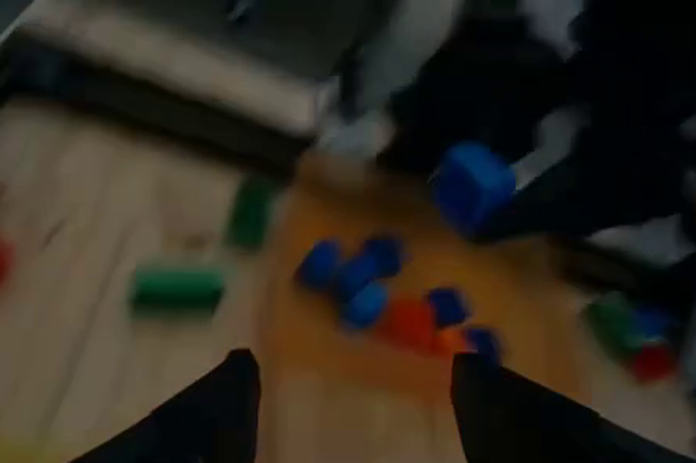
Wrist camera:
[request] tcp to the small blue brick @ [451, 313] along the approach axis, how far
A) 1.15 m B) 0.32 m C) 0.60 m
[reply] B)
[request] Is the small blue brick @ [451, 313] left or right of the gripper, and by how much?
A) right: 0.11 m B) left: 0.11 m
[reply] A)
